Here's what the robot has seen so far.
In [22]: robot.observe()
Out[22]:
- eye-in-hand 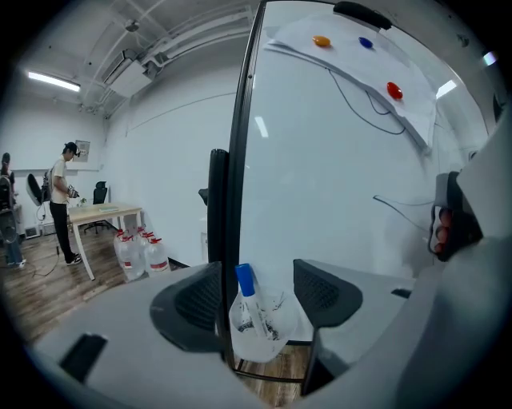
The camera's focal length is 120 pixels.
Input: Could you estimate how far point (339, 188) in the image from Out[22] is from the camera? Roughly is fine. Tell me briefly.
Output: It's roughly 12 cm from the lens.
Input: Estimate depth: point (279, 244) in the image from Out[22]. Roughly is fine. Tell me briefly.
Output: That's 14 cm.
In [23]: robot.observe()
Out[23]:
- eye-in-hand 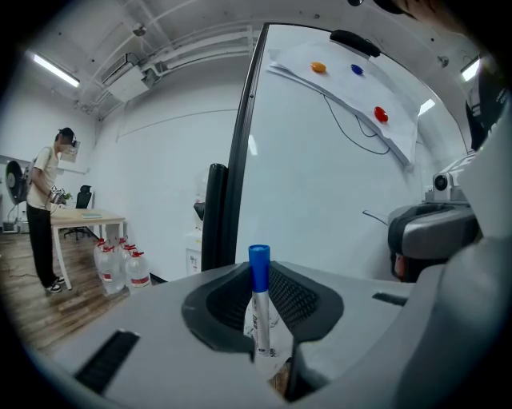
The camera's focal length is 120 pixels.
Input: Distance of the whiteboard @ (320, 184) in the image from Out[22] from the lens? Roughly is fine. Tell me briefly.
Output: Estimated at 12 cm.
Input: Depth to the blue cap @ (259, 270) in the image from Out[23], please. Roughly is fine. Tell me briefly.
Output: 10 cm from the camera.
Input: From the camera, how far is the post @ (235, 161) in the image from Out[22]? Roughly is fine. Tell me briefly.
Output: Roughly 13 cm.
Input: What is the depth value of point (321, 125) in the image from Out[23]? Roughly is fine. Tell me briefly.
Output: Roughly 13 cm from the viewpoint.
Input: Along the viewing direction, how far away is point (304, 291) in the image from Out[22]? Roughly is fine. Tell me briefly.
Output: I'd estimate 7 cm.
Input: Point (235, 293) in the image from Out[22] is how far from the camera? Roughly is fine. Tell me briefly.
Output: I'd estimate 15 cm.
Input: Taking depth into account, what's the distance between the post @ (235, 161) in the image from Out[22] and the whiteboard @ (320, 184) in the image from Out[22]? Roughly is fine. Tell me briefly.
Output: The distance is about 10 cm.
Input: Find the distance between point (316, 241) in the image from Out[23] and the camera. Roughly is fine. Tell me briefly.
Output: Close to 13 cm.
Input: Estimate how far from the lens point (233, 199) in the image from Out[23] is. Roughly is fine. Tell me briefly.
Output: I'd estimate 14 cm.
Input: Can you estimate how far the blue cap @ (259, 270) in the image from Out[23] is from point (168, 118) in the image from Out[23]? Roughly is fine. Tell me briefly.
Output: Looks like 209 cm.
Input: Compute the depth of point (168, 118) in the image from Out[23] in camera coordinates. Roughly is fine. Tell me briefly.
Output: It's about 123 cm away.
